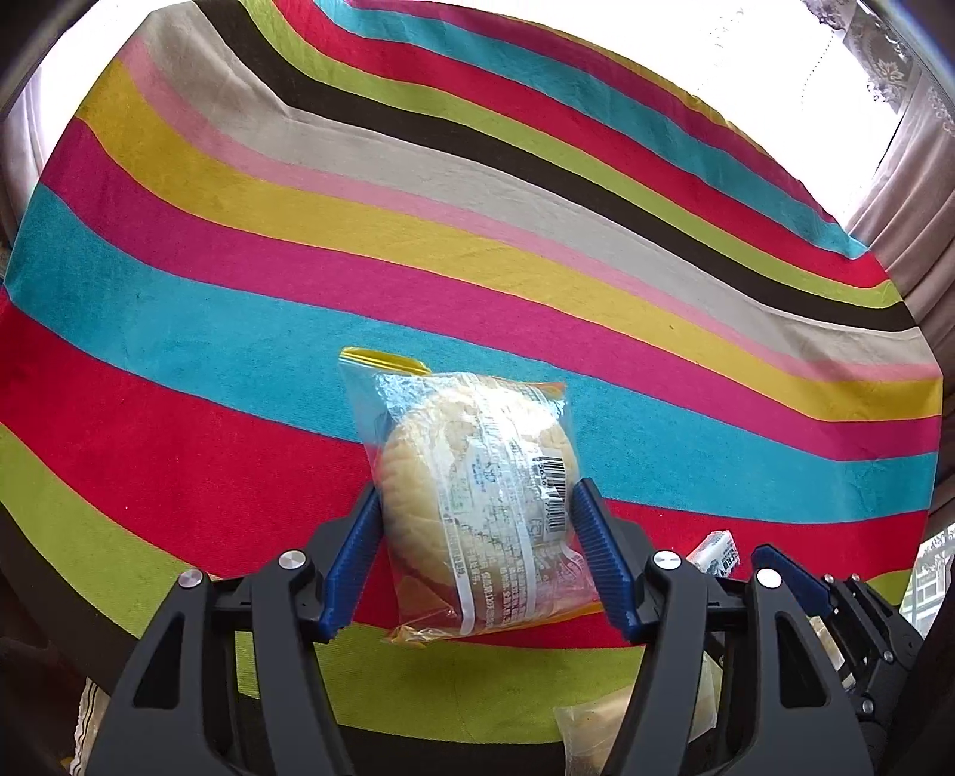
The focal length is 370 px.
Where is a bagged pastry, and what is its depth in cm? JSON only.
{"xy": [478, 501], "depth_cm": 9.6}
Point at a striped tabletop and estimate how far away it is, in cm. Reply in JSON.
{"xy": [418, 251], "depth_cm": 20.1}
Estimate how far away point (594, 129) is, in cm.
30.2
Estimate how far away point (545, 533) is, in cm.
9.7
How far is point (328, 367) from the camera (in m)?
0.154
